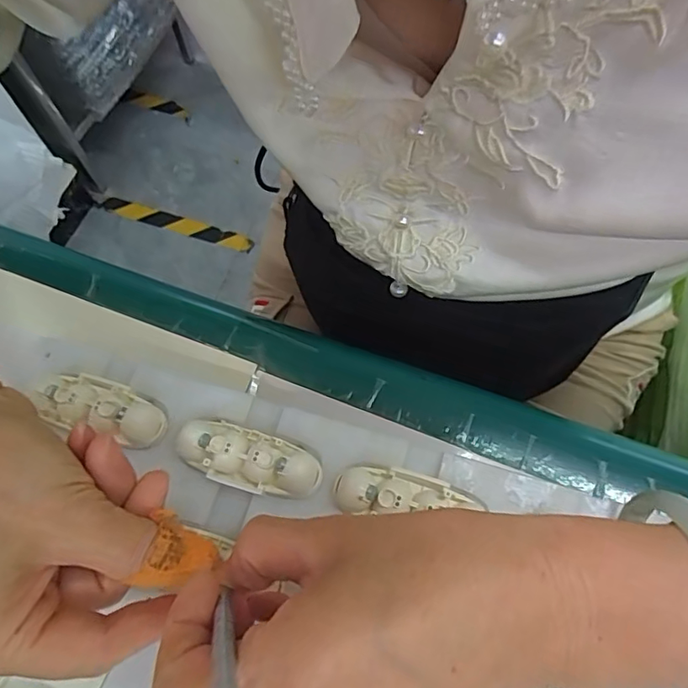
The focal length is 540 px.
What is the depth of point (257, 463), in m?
0.224
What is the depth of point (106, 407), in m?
0.234
